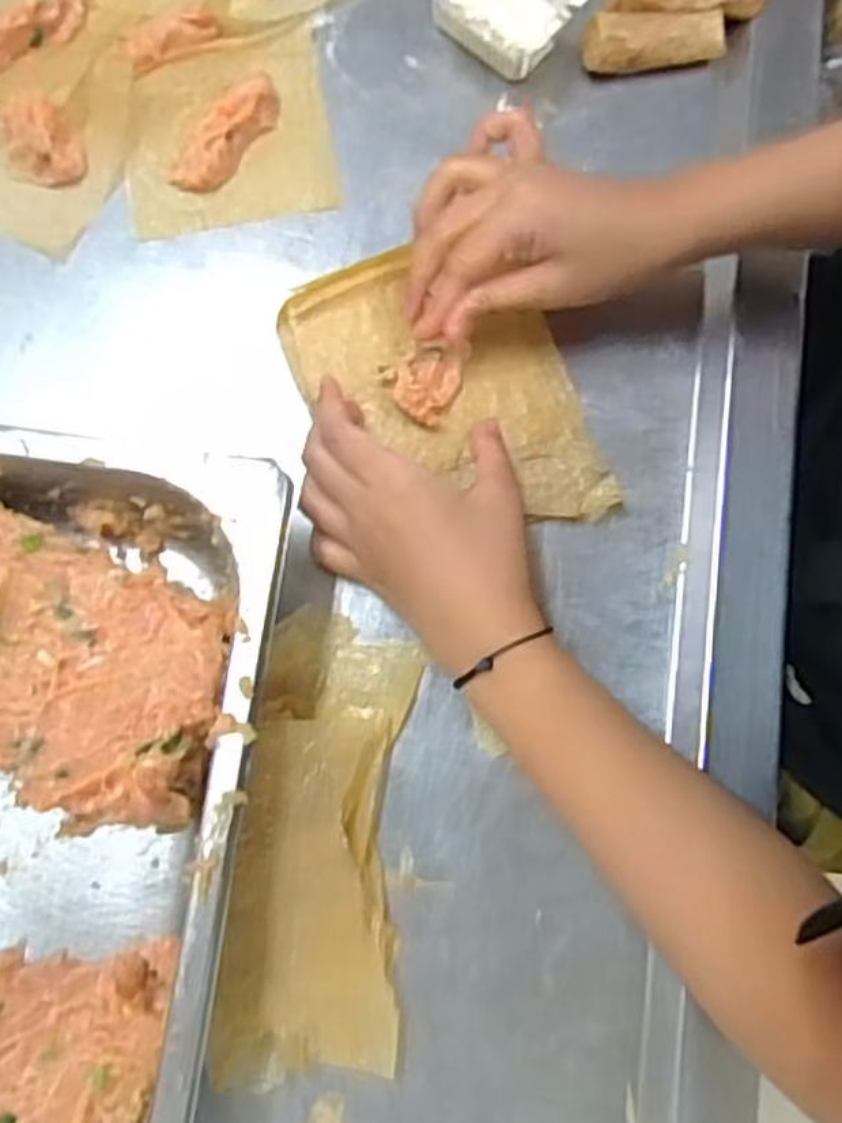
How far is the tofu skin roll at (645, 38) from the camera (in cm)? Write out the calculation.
Endpoints: (581, 42), (726, 42)
Physical span ≈ 8.1 cm
Span in the image = 726 − 581 = 145 px
Focal length ≈ 880 px
Distance from the camera = focal length × physical span / span in the image = 880 × 8.1 / 145 = 49.2 cm
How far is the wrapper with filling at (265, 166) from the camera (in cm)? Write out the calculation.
Endpoints: (125, 180), (334, 143)
Physical span ≈ 11.7 cm
Span in the image = √((334 − 125)² + (180 − 143)²) = 212 px
Distance from the camera = focal length × physical span / span in the image = 880 × 11.7 / 212 = 48.6 cm
